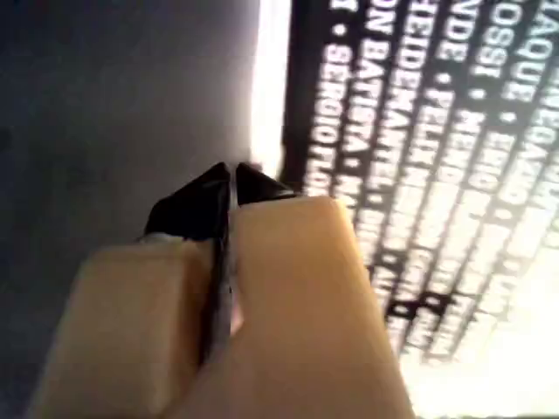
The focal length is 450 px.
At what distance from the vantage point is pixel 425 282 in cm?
72.2

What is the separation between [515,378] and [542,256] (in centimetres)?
28.1

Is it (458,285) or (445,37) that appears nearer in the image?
(445,37)

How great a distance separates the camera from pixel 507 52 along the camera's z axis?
1.636 ft

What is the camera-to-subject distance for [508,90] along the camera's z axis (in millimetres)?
522

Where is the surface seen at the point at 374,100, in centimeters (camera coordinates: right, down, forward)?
(11.4, -16.1, 57.2)

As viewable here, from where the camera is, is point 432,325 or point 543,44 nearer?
point 543,44

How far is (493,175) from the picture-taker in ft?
1.926

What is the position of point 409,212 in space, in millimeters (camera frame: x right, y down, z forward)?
(181, -22, 655)

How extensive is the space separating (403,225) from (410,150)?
4.87 inches

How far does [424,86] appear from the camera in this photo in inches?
21.48

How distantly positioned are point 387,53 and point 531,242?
33.4cm

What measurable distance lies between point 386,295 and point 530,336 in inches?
9.50

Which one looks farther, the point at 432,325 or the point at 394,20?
the point at 432,325

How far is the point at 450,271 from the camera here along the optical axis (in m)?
0.696

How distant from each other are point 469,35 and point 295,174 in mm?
289

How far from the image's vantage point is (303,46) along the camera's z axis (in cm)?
55.3

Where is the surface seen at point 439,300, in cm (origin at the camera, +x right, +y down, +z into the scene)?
(25.4, 12.1, 73.7)

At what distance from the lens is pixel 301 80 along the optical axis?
1.905 ft

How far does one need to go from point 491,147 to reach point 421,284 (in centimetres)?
25.4

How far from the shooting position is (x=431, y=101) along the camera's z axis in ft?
1.817
